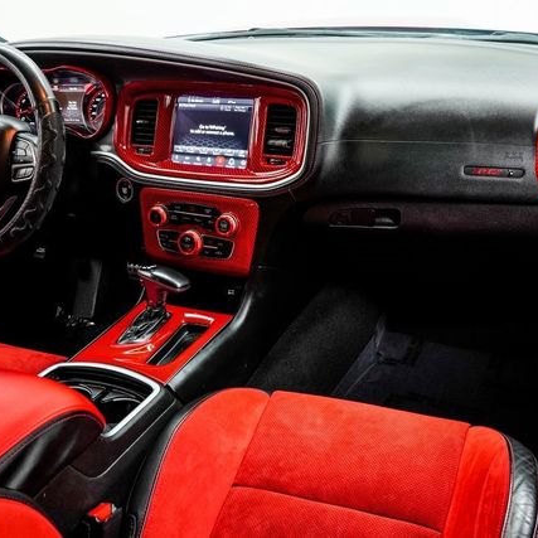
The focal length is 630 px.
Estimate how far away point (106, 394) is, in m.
0.917
